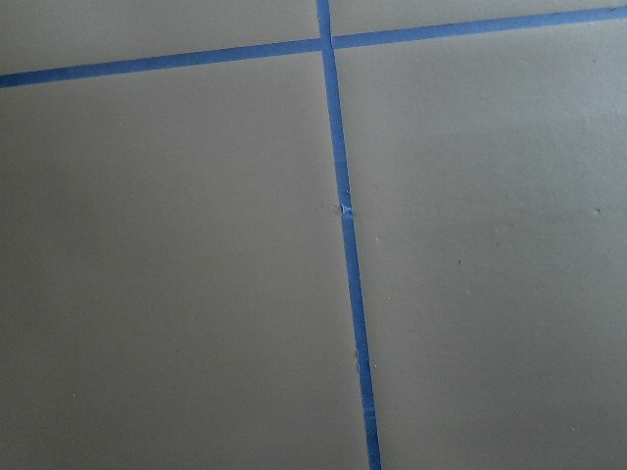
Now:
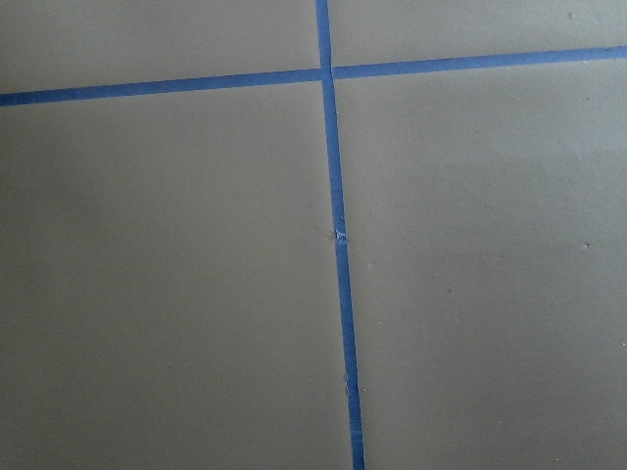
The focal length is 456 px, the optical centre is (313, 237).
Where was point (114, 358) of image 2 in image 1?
[119, 343]
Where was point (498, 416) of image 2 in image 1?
[512, 388]
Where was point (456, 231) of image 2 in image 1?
[464, 201]
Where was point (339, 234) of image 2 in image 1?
[345, 208]
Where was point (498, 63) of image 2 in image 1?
[502, 26]
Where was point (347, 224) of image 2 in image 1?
[352, 198]
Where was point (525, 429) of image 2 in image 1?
[540, 400]
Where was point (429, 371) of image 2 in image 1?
[441, 345]
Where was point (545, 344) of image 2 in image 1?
[557, 313]
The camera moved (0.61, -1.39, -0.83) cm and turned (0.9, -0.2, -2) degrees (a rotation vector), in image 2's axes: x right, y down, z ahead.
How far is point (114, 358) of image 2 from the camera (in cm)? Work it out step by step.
Match in image 1: (119, 343)
Lens distortion: small
Without the rotation = (119, 343) rotated by (-0.9, 0.2, 2) degrees = (116, 344)
Disparity in y = 344 - 358 = -14 px
Pixels from centre = 344 - 237 = 107 px
Depth = (focal length · move down - pixels from centre · move ahead) / disparity = (456 · (-1.39) - 107 · (-0.83)) / (-14) = (-633.84 - (-88.81)) / (-14) = -545.03 / (-14) = 38.9 cm
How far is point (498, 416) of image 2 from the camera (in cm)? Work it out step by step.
Match in image 1: (512, 388)
Lens distortion: small
Without the rotation = (512, 388) rotated by (-0.9, 0.2, 2) degrees = (509, 403)
Disparity in y = 403 - 416 = -13 px
Pixels from centre = 403 - 237 = 166 px
Depth = (focal length · move down - pixels from centre · move ahead) / disparity = (456 · (-1.39) - 166 · (-0.83)) / (-13) = (-633.84 - (-137.78)) / (-13) = -496.06 / (-13) = 38.2 cm
